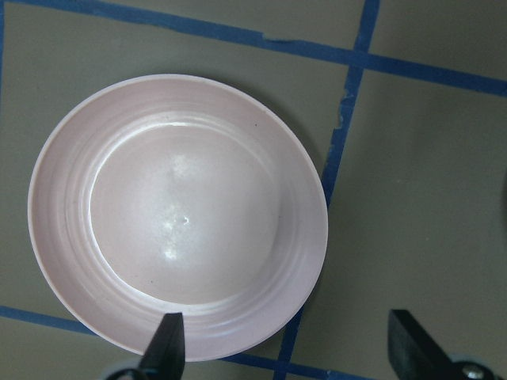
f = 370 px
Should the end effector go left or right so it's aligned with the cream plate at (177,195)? left
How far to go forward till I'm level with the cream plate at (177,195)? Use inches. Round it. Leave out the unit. 4
